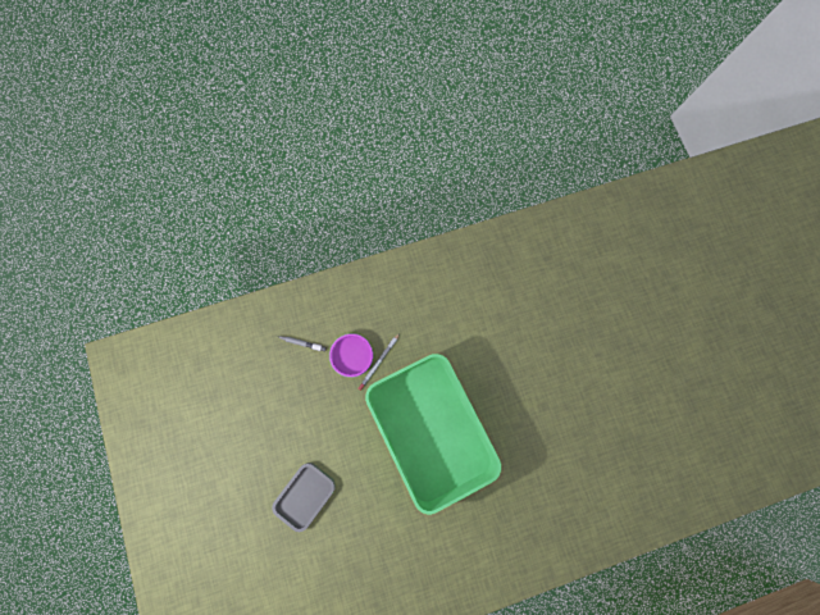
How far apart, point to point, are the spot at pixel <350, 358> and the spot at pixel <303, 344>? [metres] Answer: Roughly 0.09 m.
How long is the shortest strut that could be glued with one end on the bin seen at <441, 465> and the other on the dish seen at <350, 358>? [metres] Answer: Roughly 0.03 m.
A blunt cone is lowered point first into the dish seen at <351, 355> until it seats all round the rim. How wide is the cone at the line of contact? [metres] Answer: Roughly 0.07 m.
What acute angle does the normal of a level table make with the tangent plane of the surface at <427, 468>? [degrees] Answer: Roughly 90°.
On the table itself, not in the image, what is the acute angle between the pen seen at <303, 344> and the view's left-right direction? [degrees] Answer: Roughly 15°.
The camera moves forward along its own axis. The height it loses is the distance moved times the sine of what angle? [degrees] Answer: Roughly 79°.
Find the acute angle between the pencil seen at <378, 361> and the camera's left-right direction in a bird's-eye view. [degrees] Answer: Roughly 55°.
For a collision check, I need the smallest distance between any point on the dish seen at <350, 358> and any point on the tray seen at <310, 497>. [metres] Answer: Roughly 0.15 m.
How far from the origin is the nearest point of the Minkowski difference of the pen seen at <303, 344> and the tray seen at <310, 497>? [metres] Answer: Roughly 0.19 m.
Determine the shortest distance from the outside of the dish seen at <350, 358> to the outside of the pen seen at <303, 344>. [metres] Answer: Roughly 0.01 m.
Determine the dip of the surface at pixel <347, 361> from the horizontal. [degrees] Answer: Roughly 0°.
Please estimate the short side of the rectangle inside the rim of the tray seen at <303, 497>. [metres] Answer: Roughly 0.06 m.
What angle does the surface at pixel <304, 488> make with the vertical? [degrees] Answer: Roughly 90°.
